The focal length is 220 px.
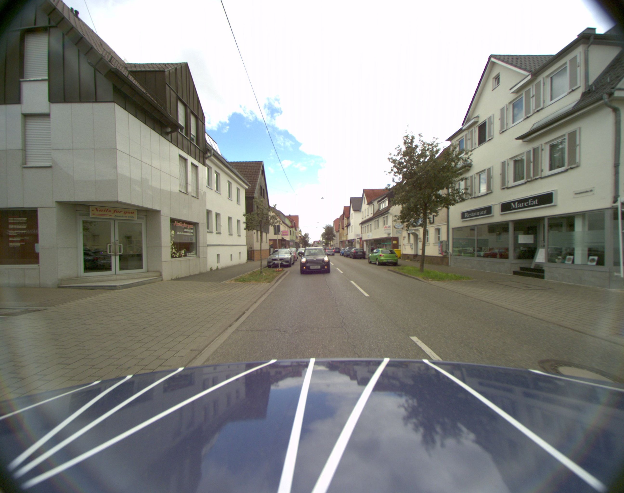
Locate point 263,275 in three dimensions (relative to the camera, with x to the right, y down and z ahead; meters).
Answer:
(-2.84, 1.52, 12.62)

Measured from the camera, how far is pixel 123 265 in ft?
36.3

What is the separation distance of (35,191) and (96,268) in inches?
197

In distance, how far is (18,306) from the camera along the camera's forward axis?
5.88 m

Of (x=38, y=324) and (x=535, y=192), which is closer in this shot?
(x=38, y=324)

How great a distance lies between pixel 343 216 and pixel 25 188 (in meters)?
69.8

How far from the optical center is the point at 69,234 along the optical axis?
7537mm

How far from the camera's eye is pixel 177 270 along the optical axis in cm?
1022

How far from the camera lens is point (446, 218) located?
15640 mm

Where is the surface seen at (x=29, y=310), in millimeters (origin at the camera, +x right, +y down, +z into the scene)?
(-7197, 1558, 5547)

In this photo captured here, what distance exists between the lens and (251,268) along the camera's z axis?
55.8 ft

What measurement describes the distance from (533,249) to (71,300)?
19680 millimetres

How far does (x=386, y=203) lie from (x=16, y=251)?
31274mm

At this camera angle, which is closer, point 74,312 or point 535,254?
point 74,312

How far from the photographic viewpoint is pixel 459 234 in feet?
48.2

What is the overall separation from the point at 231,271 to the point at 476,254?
1479 cm

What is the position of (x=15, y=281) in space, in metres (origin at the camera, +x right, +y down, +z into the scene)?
(-9.68, 1.05, 7.13)

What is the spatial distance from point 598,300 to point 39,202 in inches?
684

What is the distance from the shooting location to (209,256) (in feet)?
43.8

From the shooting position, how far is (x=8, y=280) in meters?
7.12

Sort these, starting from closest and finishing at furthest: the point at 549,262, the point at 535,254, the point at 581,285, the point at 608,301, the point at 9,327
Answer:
the point at 9,327 < the point at 608,301 < the point at 581,285 < the point at 549,262 < the point at 535,254

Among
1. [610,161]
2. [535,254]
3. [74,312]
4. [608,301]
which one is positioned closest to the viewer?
[74,312]

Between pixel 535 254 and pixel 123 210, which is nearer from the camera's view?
pixel 123 210
